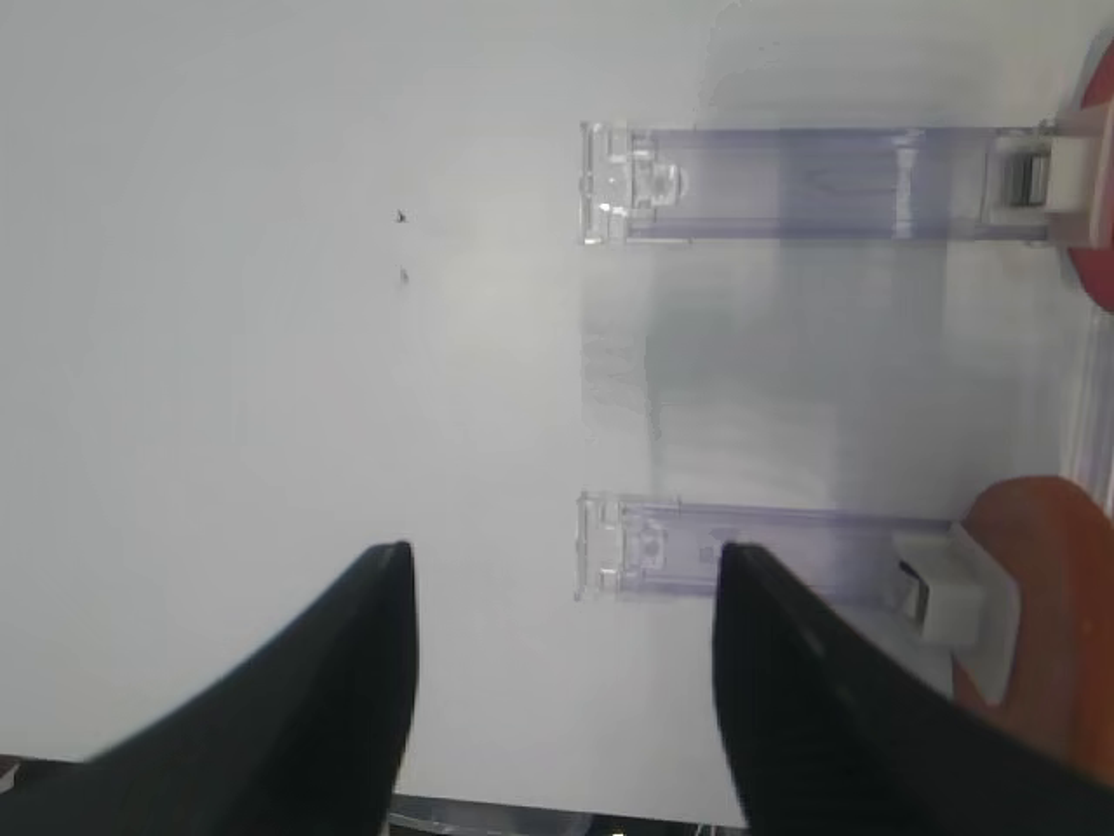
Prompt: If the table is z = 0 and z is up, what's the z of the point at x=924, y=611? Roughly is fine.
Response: 4 centimetres.

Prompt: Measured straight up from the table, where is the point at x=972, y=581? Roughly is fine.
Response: 4 centimetres.

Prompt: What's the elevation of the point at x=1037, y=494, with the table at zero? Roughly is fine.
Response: 5 centimetres.

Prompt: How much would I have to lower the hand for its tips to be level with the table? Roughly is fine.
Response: 18 centimetres.

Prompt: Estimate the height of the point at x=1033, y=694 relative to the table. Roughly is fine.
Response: 7 centimetres.

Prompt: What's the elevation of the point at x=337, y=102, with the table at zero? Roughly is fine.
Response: 0 centimetres.

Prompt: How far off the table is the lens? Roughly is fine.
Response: 29 centimetres.

